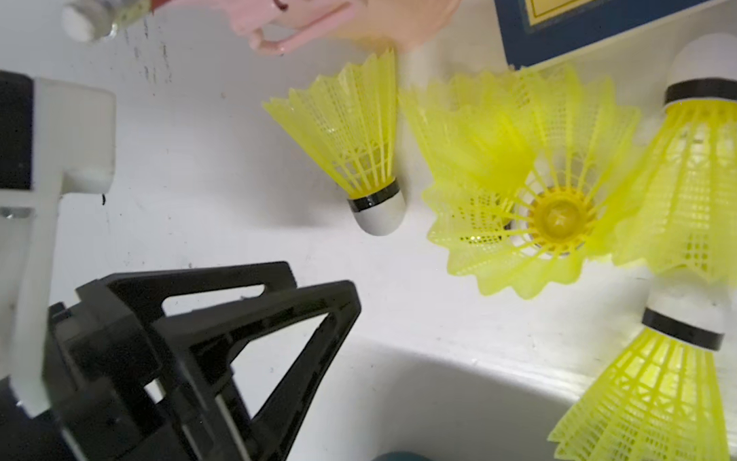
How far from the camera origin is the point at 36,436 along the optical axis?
142 millimetres

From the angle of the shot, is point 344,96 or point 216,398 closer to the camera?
point 216,398

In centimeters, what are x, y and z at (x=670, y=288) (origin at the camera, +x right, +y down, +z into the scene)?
(10.9, 1.9, 15.5)

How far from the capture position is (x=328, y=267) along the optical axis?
0.27 metres

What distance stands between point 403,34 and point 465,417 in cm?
17.9

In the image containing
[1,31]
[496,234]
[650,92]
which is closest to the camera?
[496,234]

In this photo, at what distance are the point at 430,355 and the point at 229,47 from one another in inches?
8.19

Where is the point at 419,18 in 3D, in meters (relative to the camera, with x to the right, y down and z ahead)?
(0.022, -0.083, 0.191)

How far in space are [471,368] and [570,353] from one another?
51 millimetres

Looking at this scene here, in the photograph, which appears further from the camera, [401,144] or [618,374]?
[401,144]

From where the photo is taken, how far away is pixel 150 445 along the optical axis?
0.14 metres

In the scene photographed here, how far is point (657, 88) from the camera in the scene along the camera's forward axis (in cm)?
16.3

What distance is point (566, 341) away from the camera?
0.20m

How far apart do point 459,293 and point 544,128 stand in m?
0.10

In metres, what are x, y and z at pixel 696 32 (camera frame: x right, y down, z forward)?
(0.118, -0.066, 0.153)

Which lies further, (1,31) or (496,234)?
(1,31)

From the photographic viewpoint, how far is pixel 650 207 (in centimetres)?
13.8

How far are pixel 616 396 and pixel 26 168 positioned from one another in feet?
0.65

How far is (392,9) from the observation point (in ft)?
0.58

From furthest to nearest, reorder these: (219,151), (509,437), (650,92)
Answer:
1. (219,151)
2. (509,437)
3. (650,92)

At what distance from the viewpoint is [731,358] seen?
0.535 ft

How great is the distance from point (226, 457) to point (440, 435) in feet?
0.45

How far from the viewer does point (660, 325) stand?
0.15 metres
